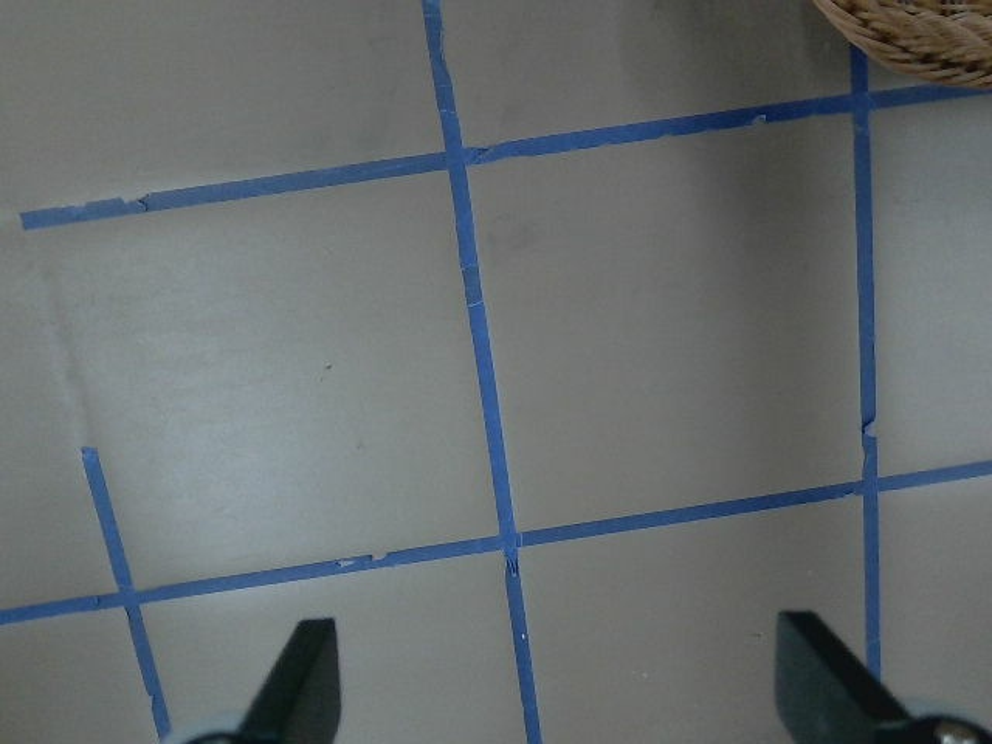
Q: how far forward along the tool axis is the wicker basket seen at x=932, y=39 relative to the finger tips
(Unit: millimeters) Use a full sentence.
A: The fingertips would come level with the wicker basket after a forward move of 219 mm.
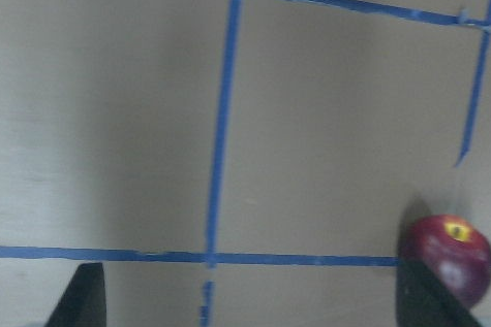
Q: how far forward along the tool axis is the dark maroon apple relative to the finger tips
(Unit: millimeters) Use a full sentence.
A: The fingertips would come level with the dark maroon apple after a forward move of 258 mm.
